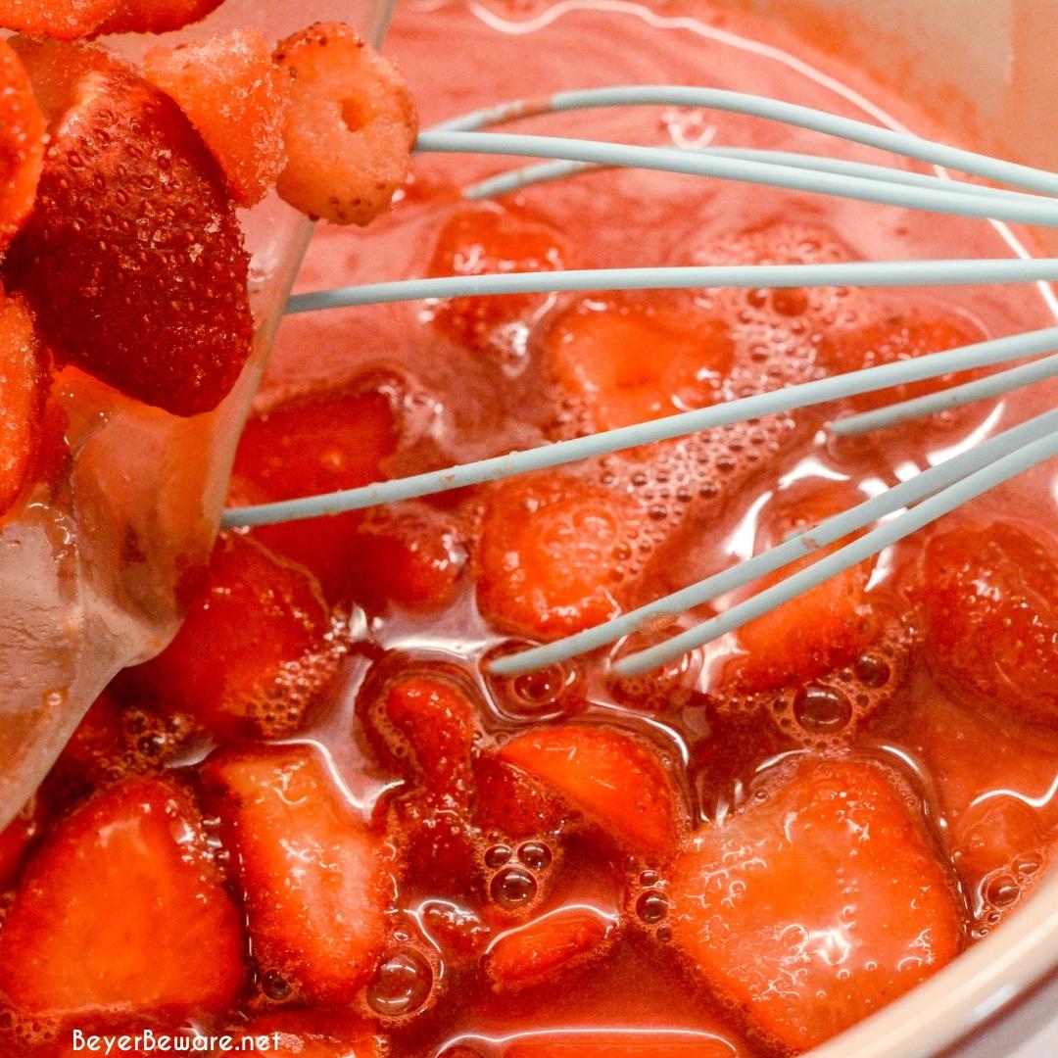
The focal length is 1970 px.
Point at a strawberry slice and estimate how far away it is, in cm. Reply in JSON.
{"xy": [135, 249], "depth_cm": 17.4}
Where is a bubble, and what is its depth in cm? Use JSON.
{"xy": [400, 984], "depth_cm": 20.4}
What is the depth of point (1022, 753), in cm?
21.4
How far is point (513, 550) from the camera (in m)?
0.225
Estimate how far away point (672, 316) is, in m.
0.247
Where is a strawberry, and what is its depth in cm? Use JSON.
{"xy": [815, 902], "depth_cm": 20.2}
